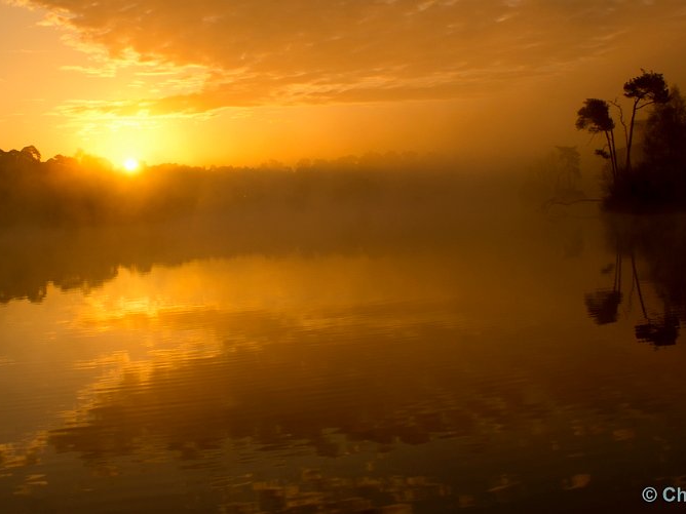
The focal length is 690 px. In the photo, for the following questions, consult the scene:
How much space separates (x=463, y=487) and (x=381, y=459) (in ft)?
4.66

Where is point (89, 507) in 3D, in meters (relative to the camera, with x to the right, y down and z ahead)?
(-3.01, 2.99, 8.30)

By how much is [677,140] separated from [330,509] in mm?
63183

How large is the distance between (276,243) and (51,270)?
20257 millimetres

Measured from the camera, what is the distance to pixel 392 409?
36.6 ft

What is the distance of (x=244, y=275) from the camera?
109ft

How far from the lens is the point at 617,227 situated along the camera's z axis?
54612 mm

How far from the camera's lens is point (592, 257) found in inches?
1305

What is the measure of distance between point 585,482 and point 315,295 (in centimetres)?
1717

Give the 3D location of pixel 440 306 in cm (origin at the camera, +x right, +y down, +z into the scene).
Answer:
(299, 152, 2100)

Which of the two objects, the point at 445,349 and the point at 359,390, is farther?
the point at 445,349

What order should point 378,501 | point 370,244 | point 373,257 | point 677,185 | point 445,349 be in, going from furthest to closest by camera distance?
1. point 677,185
2. point 370,244
3. point 373,257
4. point 445,349
5. point 378,501

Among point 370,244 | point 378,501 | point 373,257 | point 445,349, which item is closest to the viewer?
point 378,501

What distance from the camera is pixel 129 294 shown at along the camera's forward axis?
28.0 m

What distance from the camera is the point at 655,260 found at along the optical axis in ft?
97.2

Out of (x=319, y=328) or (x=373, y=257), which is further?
(x=373, y=257)

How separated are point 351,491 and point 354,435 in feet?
6.16

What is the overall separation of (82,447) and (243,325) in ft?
31.1

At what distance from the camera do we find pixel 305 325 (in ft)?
62.8

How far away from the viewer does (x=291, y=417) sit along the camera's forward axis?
11.2 m

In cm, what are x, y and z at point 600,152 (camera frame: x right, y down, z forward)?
(2295, -934, 6040)

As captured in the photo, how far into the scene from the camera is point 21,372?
15.5 metres

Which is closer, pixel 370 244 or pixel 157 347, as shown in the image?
pixel 157 347
